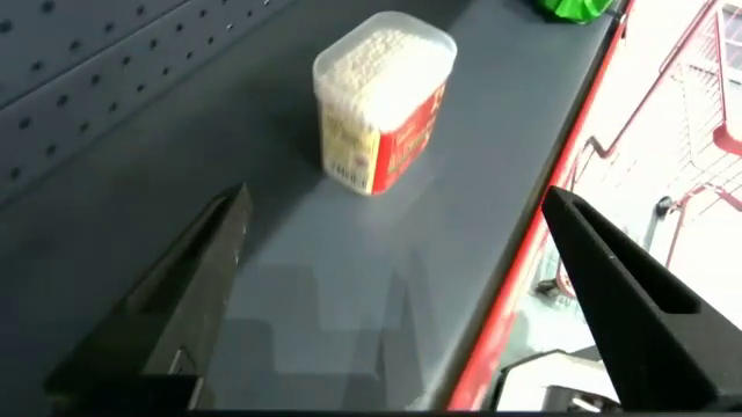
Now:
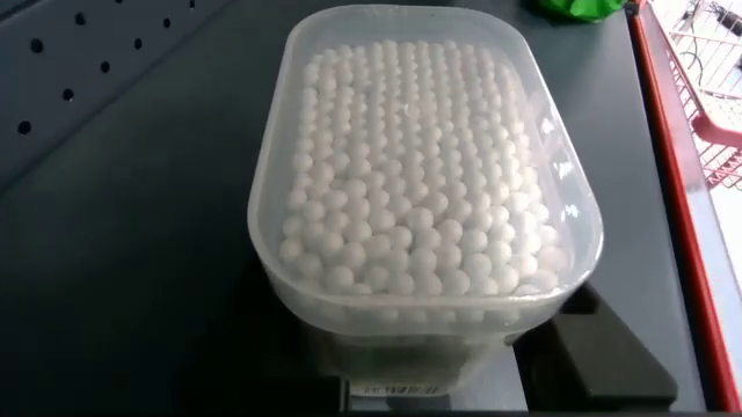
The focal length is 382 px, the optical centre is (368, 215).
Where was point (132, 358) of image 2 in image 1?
[253, 146]
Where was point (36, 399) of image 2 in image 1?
[216, 150]
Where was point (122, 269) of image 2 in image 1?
[252, 112]
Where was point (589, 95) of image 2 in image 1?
[543, 72]
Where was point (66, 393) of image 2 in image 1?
[227, 151]
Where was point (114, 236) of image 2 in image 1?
[249, 97]
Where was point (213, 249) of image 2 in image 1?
[294, 112]
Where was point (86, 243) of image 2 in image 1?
[237, 98]
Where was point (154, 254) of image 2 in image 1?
[267, 108]
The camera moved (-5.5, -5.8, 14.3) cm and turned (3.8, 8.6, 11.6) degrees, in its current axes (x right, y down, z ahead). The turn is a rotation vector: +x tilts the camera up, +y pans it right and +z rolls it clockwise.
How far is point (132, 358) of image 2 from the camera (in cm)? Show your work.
In image 1: (253, 146)
Lens distortion: small
Without the rotation = (253, 146) rotated by (-3.8, -8.6, -11.6) degrees = (179, 200)
Disparity in y = 200 - 358 = -158 px
Pixels from centre = 200 - 215 = -15 px
Depth = (focal length * move down - pixels from centre * move ahead) / disparity = (382 * (-5.8) - (-15) * 14.3) / (-158) = (-2215.6 - (-214.5)) / (-158) = -2001.1 / (-158) = 12.7 cm
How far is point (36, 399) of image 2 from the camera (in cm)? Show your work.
In image 1: (216, 150)
Lens distortion: small
Without the rotation = (216, 150) rotated by (-3.8, -8.6, -11.6) degrees = (138, 212)
Disparity in y = 212 - 399 = -187 px
Pixels from centre = 212 - 215 = -3 px
Depth = (focal length * move down - pixels from centre * move ahead) / disparity = (382 * (-5.8) - (-3) * 14.3) / (-187) = (-2215.6 - (-42.9)) / (-187) = -2172.7 / (-187) = 11.6 cm
